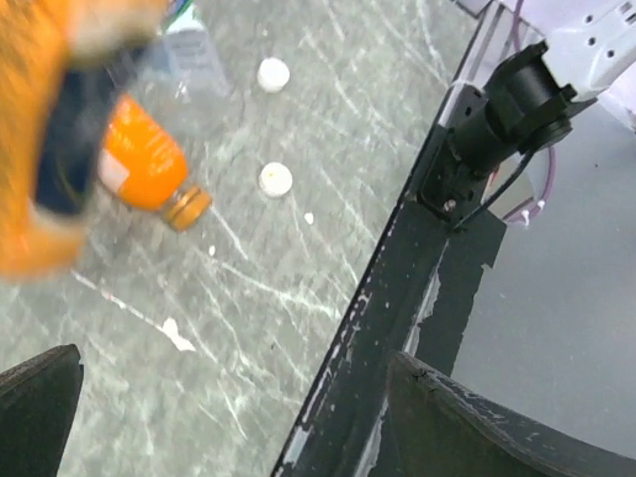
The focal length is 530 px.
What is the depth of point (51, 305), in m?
0.403
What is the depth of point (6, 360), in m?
0.381
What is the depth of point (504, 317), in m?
0.556
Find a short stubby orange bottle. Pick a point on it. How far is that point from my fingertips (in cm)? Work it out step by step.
Where the fingertips would meet: pixel (231, 361), depth ≈ 14.9 cm
Short stubby orange bottle: pixel (144, 171), depth ≈ 41.1 cm
Ahead = object depth − fingertip depth = 41.1 − 14.9 = 26.2 cm
Right of the fingertips ≈ -7.8 cm
Down from the fingertips ≈ -11.6 cm
Total distance = √(ahead² + right² + down²) = √(26.2² + (-7.8)² + (-11.6)²) = 29.7 cm
